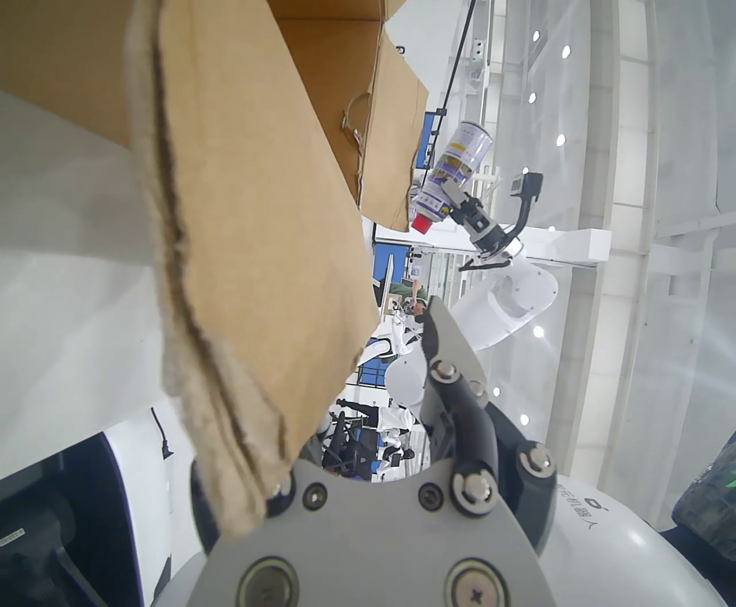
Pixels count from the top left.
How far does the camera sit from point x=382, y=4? Its depth is about 0.9 feet.
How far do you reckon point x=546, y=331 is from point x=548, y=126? Around 13.6 feet, point to point.
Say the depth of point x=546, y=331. Roughly 18.1 feet from the viewpoint.
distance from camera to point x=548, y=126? It's 17.4 feet away.
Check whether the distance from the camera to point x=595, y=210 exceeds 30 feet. no
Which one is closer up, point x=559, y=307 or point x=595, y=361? point x=595, y=361
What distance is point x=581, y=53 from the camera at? It's roughly 15.2 feet from the lens.
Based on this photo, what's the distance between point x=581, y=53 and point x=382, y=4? Close to 23.7 feet.
